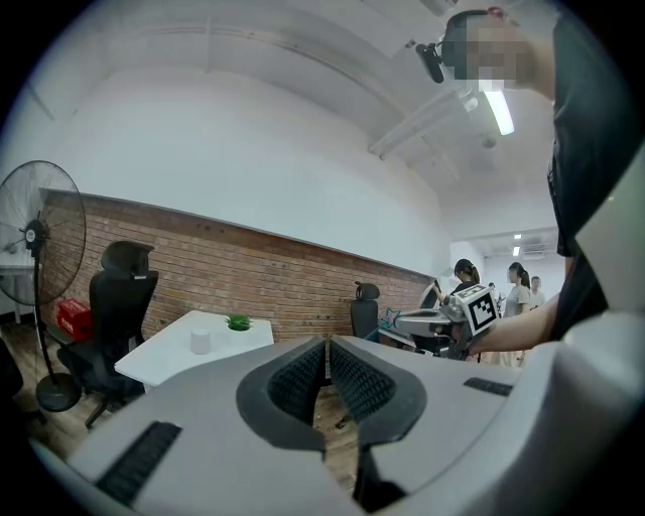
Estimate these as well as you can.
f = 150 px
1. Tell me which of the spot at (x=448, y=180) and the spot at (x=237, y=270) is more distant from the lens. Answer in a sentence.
My answer is the spot at (x=448, y=180).
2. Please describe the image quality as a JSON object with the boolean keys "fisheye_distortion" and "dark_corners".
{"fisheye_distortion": true, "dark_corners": true}
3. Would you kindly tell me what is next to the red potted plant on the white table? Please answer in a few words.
The plant is green; a white cylindrical object is beside it.
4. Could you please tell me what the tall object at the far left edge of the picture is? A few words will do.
A black standing fan
